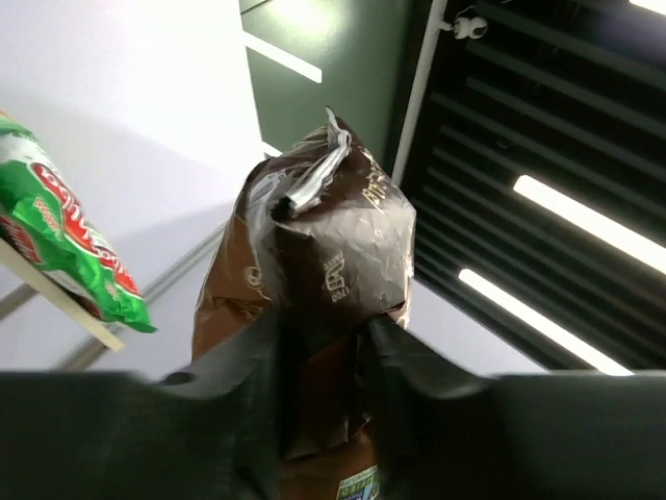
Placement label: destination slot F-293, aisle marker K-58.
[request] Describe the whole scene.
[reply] A shiny, crinkled brown package is held up close to the camera, with dark, blurry gripper fingers at the bottom edge. A green, red and white package is at the left near a white surface. The view is tilted, and behind it are bright strip lights and a dark slatted ceiling.
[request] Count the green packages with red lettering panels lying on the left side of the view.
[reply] There is one green package on the left.
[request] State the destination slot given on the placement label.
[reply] The destination slot is F-293.
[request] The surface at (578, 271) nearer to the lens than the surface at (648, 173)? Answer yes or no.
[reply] no
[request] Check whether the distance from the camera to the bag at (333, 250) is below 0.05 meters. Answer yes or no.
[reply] no
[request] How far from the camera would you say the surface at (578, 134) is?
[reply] approx. 1.62 meters
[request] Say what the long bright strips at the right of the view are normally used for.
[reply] Lighting a room.
